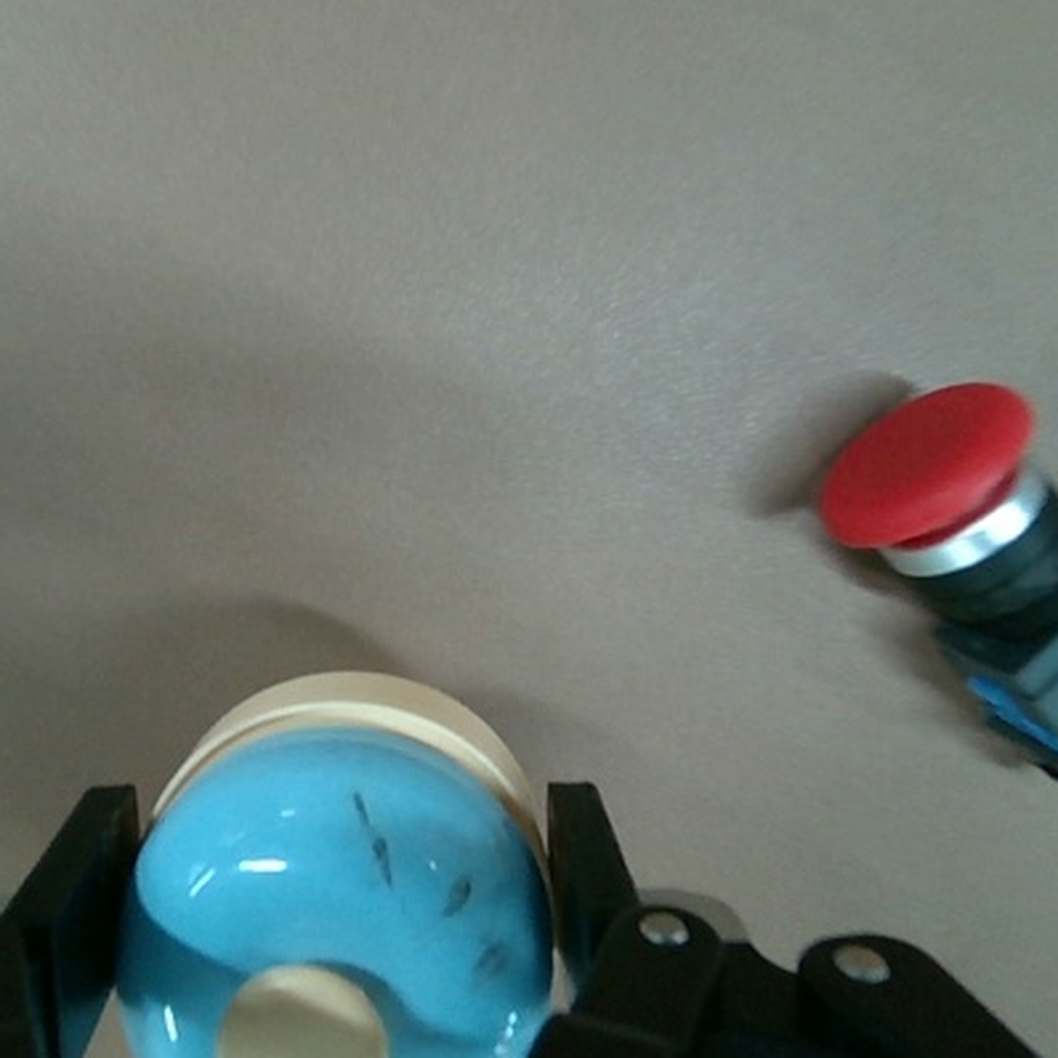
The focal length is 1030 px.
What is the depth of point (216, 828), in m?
0.13
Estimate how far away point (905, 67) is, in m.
0.19
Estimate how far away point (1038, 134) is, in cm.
19.2
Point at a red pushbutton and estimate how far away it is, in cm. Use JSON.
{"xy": [1019, 559], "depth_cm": 16.8}
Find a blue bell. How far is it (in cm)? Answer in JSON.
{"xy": [344, 907], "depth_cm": 11.9}
